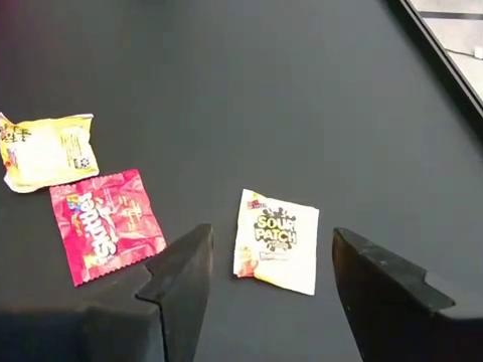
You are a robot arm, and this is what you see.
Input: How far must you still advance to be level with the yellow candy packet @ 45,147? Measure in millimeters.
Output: 174 millimeters
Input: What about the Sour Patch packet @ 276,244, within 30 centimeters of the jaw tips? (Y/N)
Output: Y
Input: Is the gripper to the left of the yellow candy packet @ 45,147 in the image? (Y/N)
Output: N
